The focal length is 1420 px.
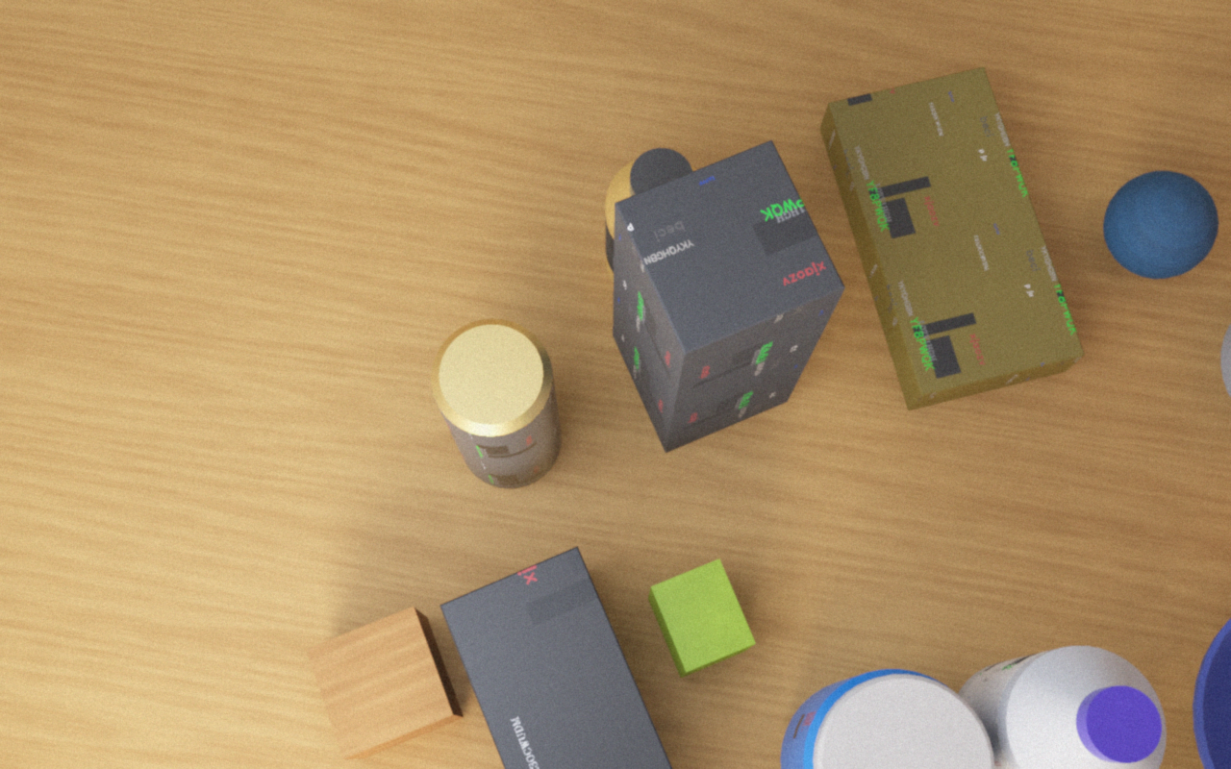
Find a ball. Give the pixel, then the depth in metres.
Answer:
(1161, 224), 0.720 metres

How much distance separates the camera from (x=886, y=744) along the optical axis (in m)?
0.60

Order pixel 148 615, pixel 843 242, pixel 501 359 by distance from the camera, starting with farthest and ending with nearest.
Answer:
pixel 843 242 > pixel 148 615 > pixel 501 359

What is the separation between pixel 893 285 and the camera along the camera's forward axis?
0.73 meters

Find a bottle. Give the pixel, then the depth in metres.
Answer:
[1068,711], 0.584 metres

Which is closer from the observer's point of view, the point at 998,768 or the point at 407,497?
the point at 998,768

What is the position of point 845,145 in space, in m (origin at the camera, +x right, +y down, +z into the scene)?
(0.122, -0.126, 0.751)

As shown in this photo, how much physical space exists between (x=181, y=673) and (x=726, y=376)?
1.041ft

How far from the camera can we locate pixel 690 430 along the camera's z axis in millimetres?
712

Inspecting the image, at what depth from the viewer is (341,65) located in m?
0.80

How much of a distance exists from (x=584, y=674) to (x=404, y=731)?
0.295 ft

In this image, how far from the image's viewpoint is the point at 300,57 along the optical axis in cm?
80.0

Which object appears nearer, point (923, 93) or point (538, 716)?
point (538, 716)

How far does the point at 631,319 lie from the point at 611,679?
6.51 inches

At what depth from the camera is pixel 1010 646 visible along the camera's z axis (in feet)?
2.36

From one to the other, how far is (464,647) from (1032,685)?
0.815ft

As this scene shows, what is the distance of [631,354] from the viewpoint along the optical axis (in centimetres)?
71.5

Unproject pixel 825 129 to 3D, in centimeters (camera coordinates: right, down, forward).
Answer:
(11.5, -14.0, 77.7)

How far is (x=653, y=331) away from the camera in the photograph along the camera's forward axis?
24.15 inches
